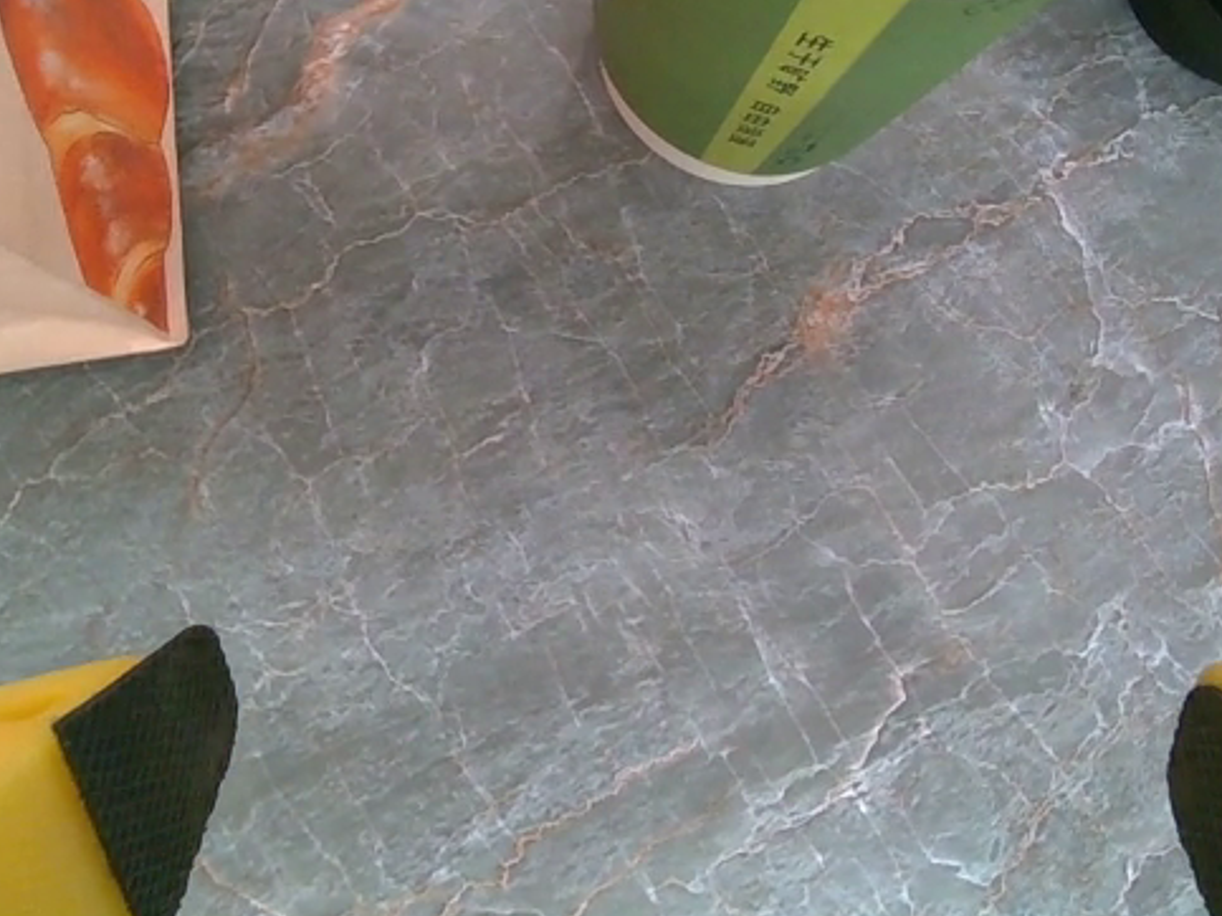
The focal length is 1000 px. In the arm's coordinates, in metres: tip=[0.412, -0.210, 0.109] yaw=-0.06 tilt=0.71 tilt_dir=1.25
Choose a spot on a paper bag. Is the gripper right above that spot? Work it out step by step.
Paper bag: at (26, 153)
Spot straight below the gripper: (581, 642)
Offset right in the picture ~ -0.079 m
Offset up in the picture ~ 0.065 m
Picture right, in the arm's axes = (cos(yaw), sin(yaw)) = (cos(-0.06), sin(-0.06)) = (0.998, -0.060)
Picture up, in the arm's axes = (-sin(yaw), cos(yaw)) = (0.060, 0.998)
Move = offset right * picture right + offset up * picture up = -0.079 * (0.998, -0.060) + 0.065 * (0.060, 0.998) = (-0.075, 0.070) m
Target = tip + move = (0.412, -0.210) + (-0.075, 0.070) = (0.337, -0.140) m
Distance to move = sqrt((-0.075)**2 + 0.070**2) = 0.103 m
Lined up (within 0.02 m)? 0.103 >= 0.02, so no
